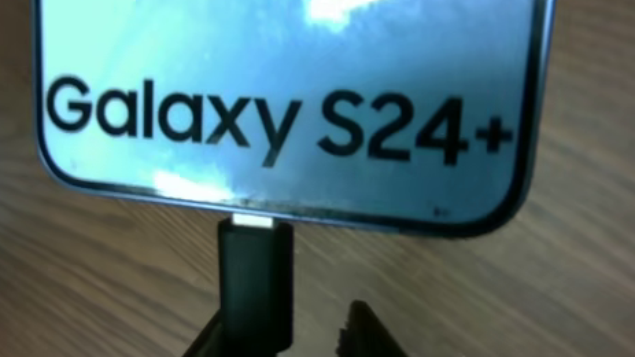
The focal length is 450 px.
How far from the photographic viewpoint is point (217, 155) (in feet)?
0.22

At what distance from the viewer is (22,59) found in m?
0.30

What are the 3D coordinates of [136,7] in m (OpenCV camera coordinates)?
(-0.027, -0.026, 0.065)

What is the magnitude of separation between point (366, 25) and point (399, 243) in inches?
6.83

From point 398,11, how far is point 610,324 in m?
0.20

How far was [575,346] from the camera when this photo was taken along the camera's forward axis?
198mm

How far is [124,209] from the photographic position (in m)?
0.26

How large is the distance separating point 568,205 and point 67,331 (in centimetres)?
28.1

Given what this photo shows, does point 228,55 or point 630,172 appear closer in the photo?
point 228,55

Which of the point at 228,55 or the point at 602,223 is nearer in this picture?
the point at 228,55

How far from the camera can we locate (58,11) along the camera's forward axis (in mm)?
67

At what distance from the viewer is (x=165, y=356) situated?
0.25 metres

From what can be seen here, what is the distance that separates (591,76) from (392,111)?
19.3cm

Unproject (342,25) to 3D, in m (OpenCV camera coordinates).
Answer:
(0.003, -0.021, 0.060)

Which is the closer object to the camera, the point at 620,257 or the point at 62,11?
the point at 62,11

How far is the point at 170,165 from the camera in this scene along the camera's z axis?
0.07m

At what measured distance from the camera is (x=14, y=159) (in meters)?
0.29

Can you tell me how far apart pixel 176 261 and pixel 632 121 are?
0.24 metres

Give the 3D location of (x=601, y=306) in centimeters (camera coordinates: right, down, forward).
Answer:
(12.3, 5.6, 19.7)

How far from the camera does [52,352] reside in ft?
0.87
